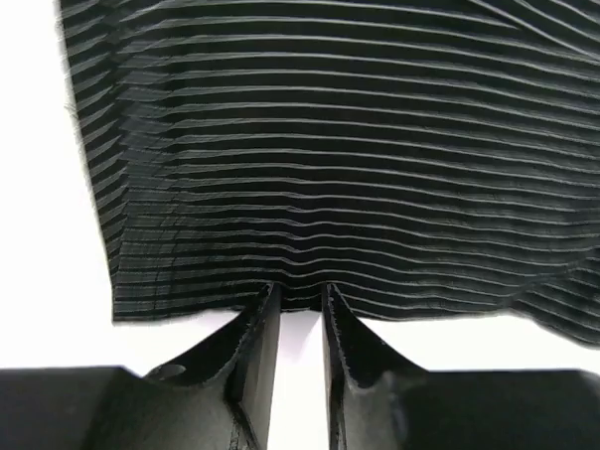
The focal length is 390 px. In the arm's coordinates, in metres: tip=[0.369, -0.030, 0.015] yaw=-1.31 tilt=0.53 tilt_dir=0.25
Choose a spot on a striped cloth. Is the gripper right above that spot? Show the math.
Striped cloth: at (418, 147)
Going straight down, the gripper lands at: (303, 287)
Offset right in the picture ≈ 0.041 m
Offset up in the picture ≈ 0.053 m
Picture right, in the arm's axes = (cos(yaw), sin(yaw)) = (cos(-1.31), sin(-1.31)) = (0.258, -0.966)
Picture up, in the arm's axes = (-sin(yaw), cos(yaw)) = (0.966, 0.258)
Move = offset right * picture right + offset up * picture up = 0.041 * (0.258, -0.966) + 0.053 * (0.966, 0.258) = (0.062, -0.026) m
Target = tip + move = (0.369, -0.030) + (0.062, -0.026) = (0.431, -0.056) m
Distance to move = sqrt(0.062^2 + (-0.026)^2) = 0.067 m
Lined up (within 0.02 m)? 0.067 >= 0.02, so no
